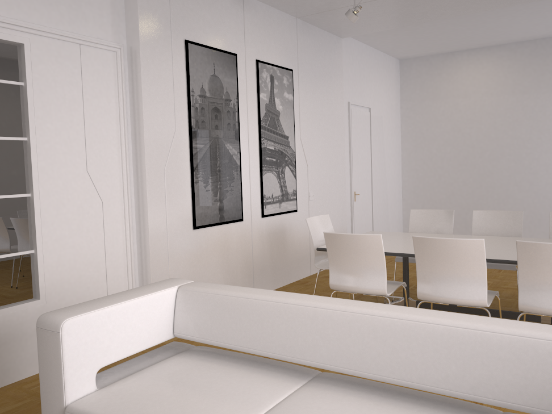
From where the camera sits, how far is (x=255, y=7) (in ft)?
18.3

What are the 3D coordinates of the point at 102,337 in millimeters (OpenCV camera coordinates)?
(-748, 563, 2176)

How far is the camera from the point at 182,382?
7.11ft

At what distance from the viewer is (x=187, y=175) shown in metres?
4.72

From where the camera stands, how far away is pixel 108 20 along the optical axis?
4132 millimetres

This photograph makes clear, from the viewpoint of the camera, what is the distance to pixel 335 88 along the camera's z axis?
286 inches

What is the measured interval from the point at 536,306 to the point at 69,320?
2.74m

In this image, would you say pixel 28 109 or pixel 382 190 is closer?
pixel 28 109

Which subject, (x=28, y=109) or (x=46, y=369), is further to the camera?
(x=28, y=109)

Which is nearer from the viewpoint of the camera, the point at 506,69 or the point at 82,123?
the point at 82,123

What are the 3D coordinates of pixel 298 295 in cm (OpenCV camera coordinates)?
(10, 39, 226)

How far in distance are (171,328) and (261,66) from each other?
3856 millimetres

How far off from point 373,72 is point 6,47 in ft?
21.6

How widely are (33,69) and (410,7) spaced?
14.5 feet

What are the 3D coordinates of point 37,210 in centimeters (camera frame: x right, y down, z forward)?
(-173, 2, 365)

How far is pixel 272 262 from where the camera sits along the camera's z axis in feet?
19.5

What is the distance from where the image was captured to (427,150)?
32.2 ft

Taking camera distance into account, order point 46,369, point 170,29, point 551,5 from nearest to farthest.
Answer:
point 46,369
point 170,29
point 551,5

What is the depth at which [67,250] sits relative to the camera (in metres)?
3.86

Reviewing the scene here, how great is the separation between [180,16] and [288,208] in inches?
102

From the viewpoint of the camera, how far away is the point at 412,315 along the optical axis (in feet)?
6.26

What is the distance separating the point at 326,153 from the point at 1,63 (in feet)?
14.6

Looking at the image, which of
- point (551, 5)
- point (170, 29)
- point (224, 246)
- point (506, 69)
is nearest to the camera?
point (170, 29)
